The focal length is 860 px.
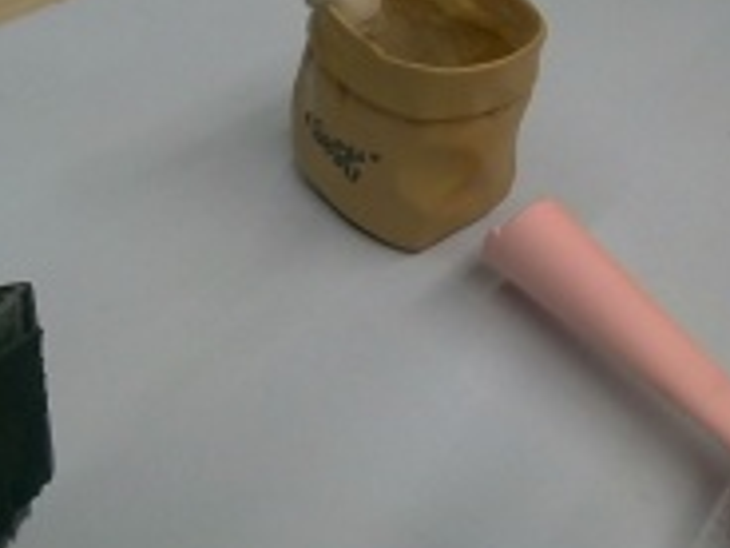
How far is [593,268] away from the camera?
10.47 inches

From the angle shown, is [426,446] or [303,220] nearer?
[426,446]

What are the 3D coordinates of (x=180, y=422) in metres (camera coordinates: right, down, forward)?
(-0.054, 0.043, 0.254)

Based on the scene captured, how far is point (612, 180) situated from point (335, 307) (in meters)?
0.135

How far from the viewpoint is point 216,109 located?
0.359m

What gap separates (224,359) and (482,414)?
0.268 ft

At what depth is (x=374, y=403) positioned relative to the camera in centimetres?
26.5

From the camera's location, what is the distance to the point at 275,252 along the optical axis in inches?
12.00

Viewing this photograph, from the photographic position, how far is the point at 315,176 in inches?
12.40

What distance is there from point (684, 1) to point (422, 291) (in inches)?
10.67

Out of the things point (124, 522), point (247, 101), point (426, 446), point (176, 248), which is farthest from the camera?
point (247, 101)

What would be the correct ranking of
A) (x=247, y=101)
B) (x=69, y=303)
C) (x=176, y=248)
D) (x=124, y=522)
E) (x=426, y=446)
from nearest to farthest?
1. (x=124, y=522)
2. (x=426, y=446)
3. (x=69, y=303)
4. (x=176, y=248)
5. (x=247, y=101)

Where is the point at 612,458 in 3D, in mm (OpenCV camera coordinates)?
(75, 55, 258)

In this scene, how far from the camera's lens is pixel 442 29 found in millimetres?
316

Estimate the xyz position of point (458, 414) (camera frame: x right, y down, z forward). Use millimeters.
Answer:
(29, 43, 264)

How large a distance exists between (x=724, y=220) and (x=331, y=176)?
158mm

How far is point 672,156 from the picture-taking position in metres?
0.363

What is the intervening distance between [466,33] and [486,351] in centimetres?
11.6

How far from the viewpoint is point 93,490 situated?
23.7 centimetres

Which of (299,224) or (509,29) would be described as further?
(299,224)

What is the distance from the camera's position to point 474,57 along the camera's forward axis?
0.312m

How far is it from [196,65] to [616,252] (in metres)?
0.197
